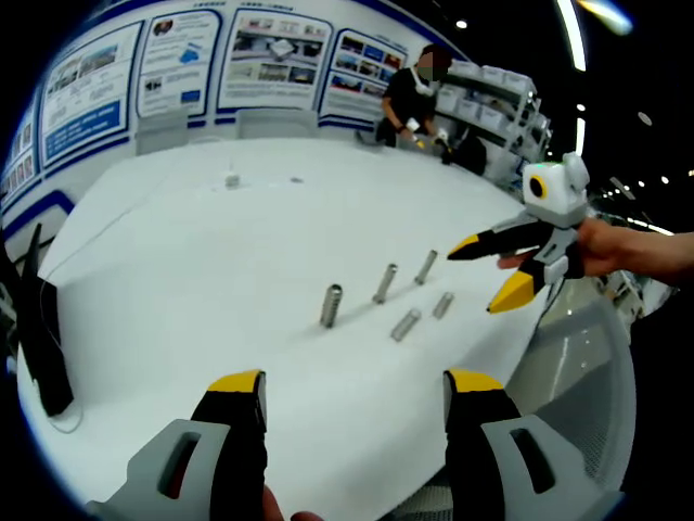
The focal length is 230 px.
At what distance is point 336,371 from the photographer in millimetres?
208

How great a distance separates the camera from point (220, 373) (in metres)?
0.174

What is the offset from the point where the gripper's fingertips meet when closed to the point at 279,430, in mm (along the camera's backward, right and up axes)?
(-35, -64, -80)

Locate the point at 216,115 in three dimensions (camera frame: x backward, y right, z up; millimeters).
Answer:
(-1420, -1158, 1296)

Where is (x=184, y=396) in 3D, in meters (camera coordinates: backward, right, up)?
(-0.143, -0.151, -0.119)

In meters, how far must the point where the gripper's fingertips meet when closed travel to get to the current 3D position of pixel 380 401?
0.107

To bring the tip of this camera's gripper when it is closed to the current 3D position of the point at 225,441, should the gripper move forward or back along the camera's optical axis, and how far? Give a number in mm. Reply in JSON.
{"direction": "back", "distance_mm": 71}

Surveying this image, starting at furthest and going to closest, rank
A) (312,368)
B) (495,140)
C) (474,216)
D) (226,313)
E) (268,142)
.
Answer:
(495,140) → (268,142) → (474,216) → (226,313) → (312,368)

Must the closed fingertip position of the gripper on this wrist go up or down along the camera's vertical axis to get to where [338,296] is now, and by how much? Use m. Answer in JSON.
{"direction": "up", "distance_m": 0.029}

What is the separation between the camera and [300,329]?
237mm

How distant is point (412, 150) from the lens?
1.479 meters

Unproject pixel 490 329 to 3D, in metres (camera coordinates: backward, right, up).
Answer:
(-0.293, 0.212, -0.096)

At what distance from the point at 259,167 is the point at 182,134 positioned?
1.410 metres

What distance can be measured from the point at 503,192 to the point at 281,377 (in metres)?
1.860

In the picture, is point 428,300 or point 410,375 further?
point 428,300

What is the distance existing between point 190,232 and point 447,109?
290.9cm

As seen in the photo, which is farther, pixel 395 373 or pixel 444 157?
pixel 444 157

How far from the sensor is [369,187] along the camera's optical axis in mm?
613

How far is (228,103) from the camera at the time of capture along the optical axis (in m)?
1.406

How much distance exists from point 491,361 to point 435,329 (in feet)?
0.317

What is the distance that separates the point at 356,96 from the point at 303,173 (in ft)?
6.940

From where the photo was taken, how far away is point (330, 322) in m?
0.241

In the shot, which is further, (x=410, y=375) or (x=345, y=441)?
(x=410, y=375)

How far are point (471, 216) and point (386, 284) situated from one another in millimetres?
554

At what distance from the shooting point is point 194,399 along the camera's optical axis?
0.476 ft

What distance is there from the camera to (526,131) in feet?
6.469

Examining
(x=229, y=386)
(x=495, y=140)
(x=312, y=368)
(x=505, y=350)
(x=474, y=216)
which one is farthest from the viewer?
(x=495, y=140)
